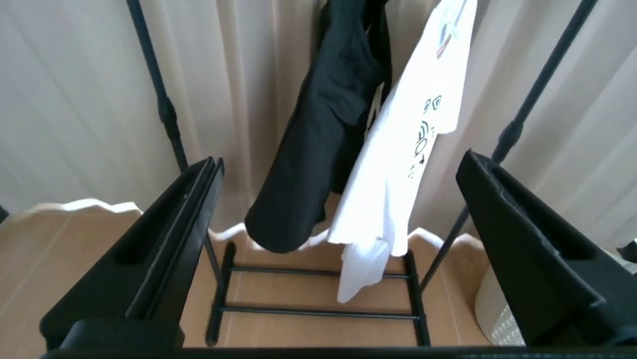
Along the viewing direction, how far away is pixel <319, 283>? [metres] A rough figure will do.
Along the camera's viewing axis, pixel <319, 283> is 1.30 metres out.

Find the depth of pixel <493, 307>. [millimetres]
The camera sees pixel <493, 307> at a depth of 1091 millimetres.

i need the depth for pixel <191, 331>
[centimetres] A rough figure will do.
From the viewpoint of this photo, pixel <191, 331> is 118 centimetres away.

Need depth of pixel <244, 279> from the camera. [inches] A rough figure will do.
From the lens, pixel <244, 279> is about 51 inches away.

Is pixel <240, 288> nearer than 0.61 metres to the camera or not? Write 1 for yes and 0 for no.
0

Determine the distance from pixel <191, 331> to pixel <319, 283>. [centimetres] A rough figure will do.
Between pixel <191, 331> and pixel <319, 283>, the distance is 51 centimetres.

